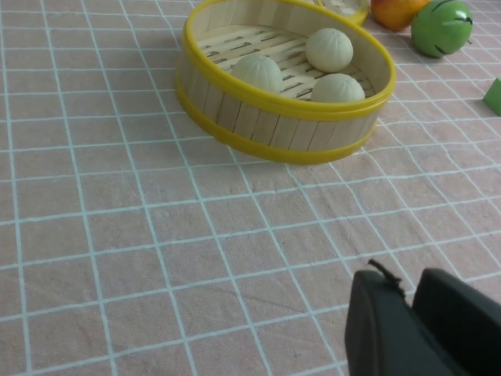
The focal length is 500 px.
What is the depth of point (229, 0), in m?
0.57
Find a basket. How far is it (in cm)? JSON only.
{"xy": [269, 128], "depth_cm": 46.7}
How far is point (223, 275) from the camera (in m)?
0.39
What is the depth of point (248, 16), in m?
0.60
